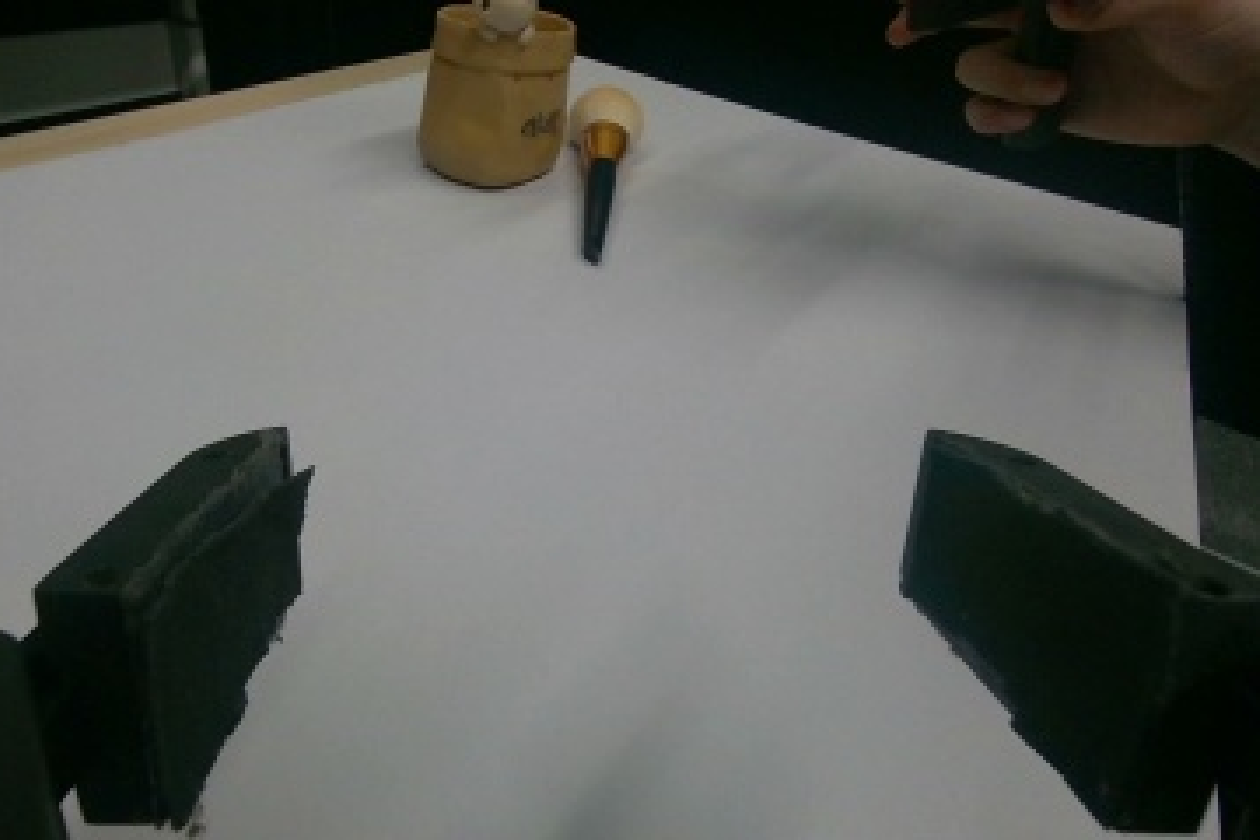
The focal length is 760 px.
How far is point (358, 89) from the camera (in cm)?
50.2
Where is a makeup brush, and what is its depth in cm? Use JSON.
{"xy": [603, 120], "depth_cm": 43.6}
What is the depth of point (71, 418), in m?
0.237
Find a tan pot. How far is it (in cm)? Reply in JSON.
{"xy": [491, 131], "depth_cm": 38.9}
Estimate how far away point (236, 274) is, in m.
0.313
